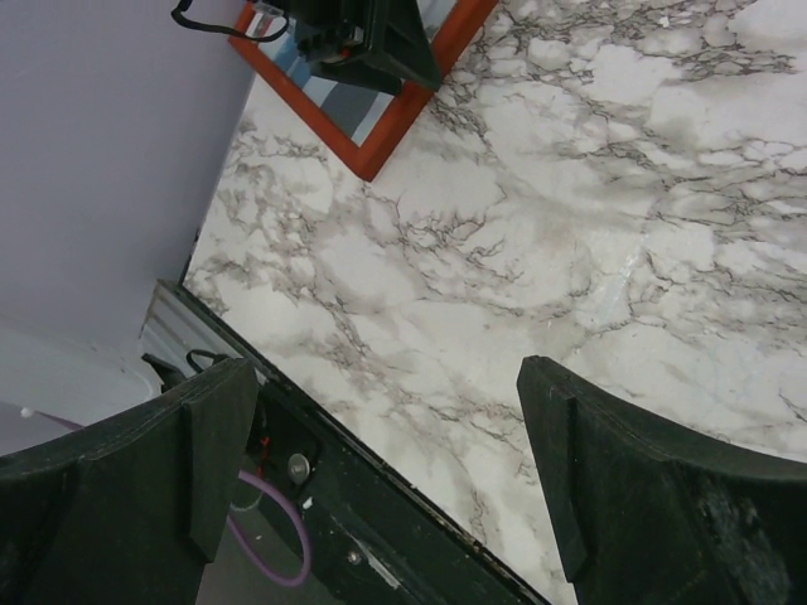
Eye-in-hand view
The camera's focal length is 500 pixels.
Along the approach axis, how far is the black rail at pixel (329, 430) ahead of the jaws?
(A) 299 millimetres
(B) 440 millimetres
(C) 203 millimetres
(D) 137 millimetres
D
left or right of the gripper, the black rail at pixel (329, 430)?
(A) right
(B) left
B
